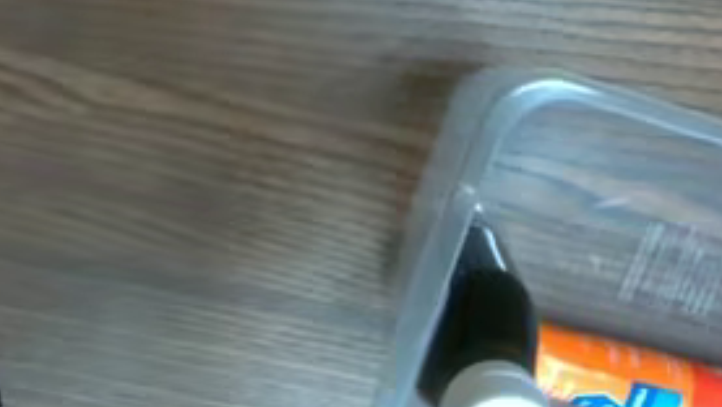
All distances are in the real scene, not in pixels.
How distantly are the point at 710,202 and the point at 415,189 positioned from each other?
0.12 metres

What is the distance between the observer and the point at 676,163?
0.33 metres

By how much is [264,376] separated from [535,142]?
0.14 m

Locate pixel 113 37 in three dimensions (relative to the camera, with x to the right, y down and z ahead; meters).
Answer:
(-0.089, -0.060, 0.304)

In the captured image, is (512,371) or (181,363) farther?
(181,363)

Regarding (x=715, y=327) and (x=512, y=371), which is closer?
(x=512, y=371)

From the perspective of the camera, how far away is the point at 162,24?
0.30 metres

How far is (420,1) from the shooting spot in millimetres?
304

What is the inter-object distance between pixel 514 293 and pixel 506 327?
20 mm

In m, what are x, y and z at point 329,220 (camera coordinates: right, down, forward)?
(-0.011, 0.006, 0.328)

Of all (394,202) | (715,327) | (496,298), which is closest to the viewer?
(496,298)

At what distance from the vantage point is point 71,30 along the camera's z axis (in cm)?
30.3

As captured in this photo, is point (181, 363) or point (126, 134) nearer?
point (126, 134)

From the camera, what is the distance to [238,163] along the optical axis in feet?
1.05

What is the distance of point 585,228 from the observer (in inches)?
13.12

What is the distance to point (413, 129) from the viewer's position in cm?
31.9

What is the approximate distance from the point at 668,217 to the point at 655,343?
0.05m

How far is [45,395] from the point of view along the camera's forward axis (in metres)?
0.34

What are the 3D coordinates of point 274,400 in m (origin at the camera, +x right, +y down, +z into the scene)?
(-0.034, 0.077, 0.350)

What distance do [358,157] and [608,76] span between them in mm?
100

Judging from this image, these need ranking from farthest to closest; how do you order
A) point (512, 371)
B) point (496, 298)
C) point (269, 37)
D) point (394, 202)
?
point (394, 202) > point (269, 37) > point (496, 298) > point (512, 371)

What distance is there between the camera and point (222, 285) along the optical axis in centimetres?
33.4

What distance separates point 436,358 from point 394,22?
0.406ft
